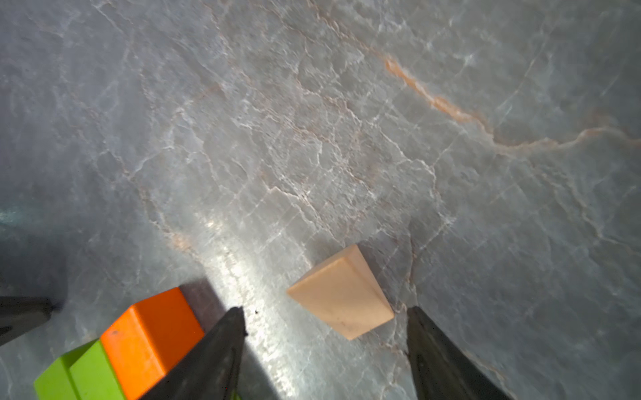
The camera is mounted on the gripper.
Estimate depth: the tan triangular wooden prism.
=> About 10.1 centimeters.
What lateral correction lines the TCP up with the tan triangular wooden prism?
=> 0.6 centimeters to the right.
Teleop check: in the wrist view, should I jog up or down to line up with the tan triangular wooden prism, and how far?
=> 0.7 centimeters up.
